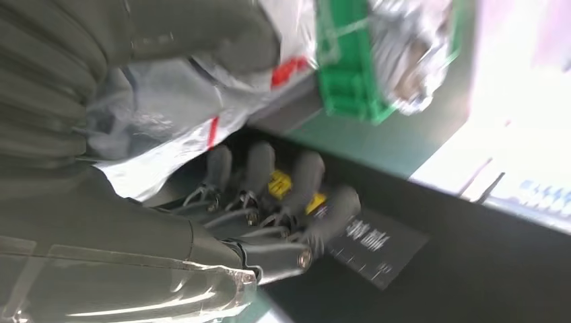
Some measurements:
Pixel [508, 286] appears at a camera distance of 0.160 m.
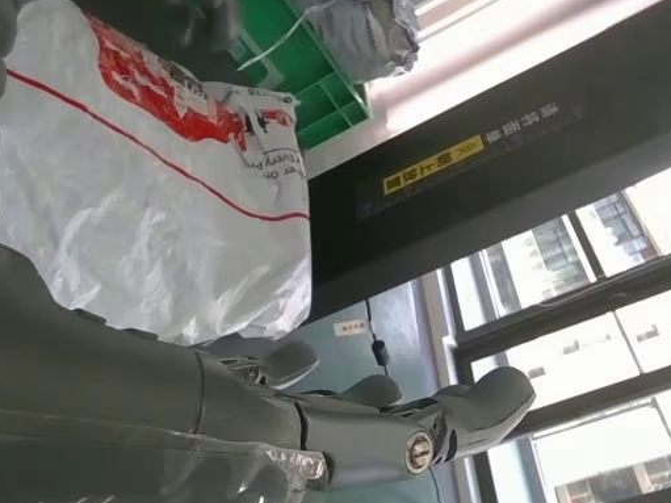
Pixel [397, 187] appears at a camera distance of 0.495 m.
